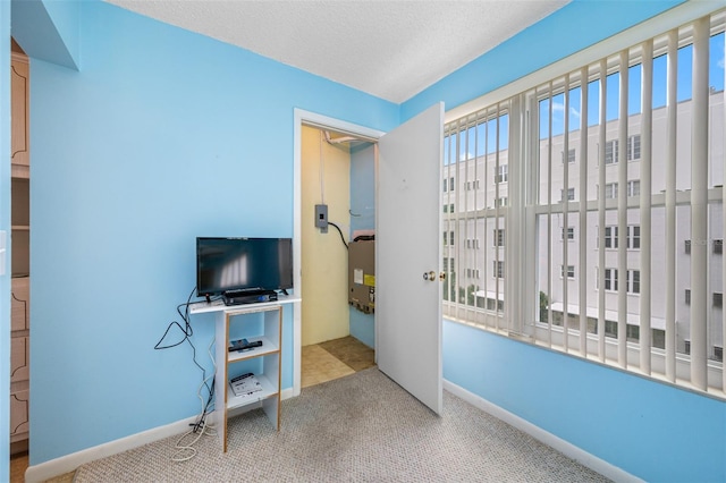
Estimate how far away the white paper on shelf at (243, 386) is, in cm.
182.1
